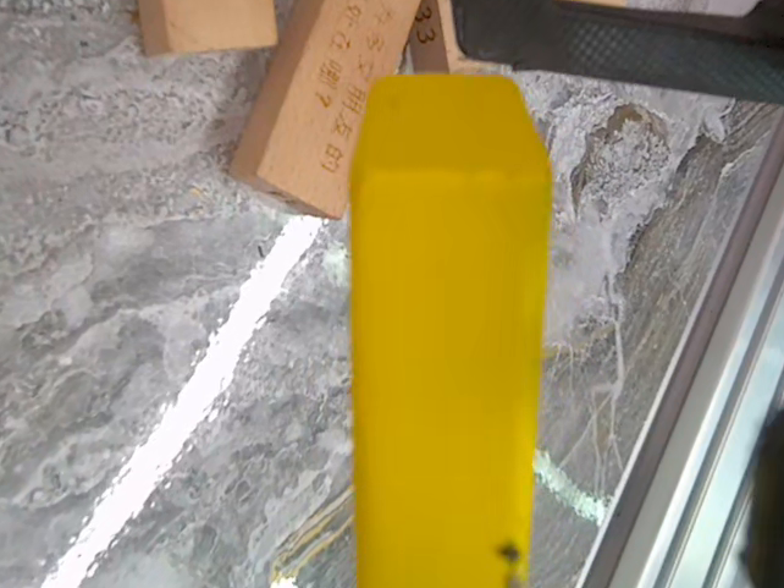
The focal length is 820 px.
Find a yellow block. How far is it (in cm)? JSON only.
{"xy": [448, 235], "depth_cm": 5.8}
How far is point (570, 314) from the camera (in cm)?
26.2
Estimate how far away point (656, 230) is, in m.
0.29
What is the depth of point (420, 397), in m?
0.06
